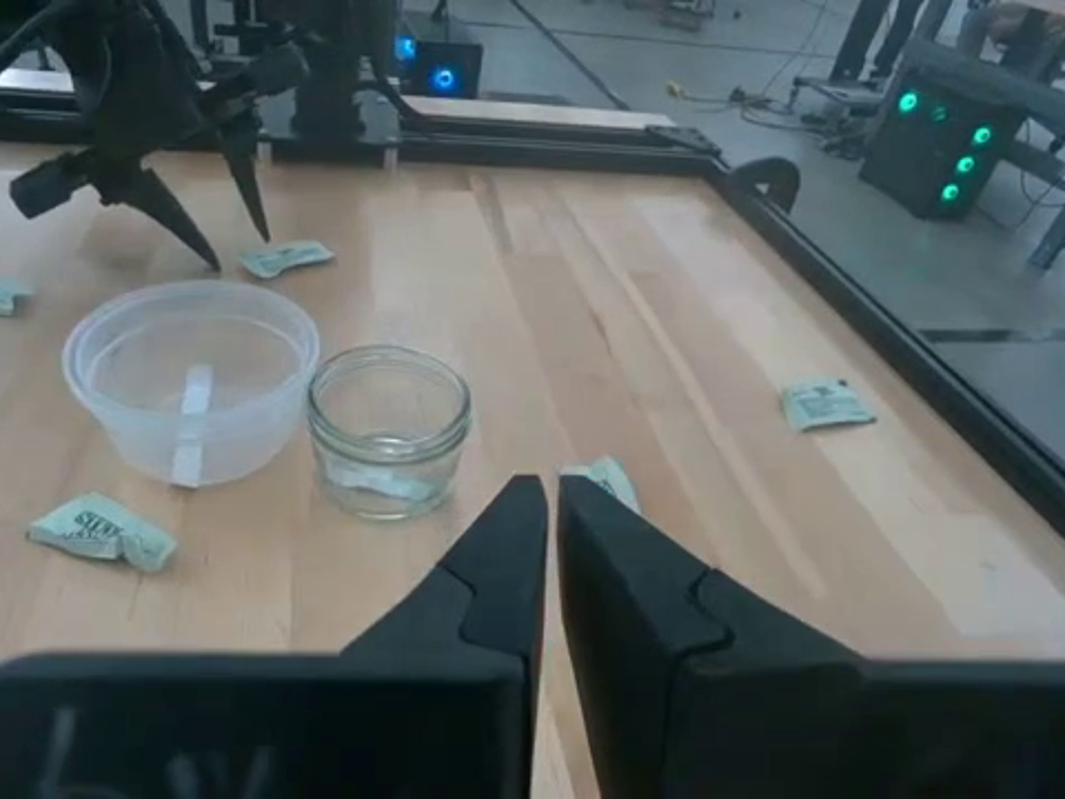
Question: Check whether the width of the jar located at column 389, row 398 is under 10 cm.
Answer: yes

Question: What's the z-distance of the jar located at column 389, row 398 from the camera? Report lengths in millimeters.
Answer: 339

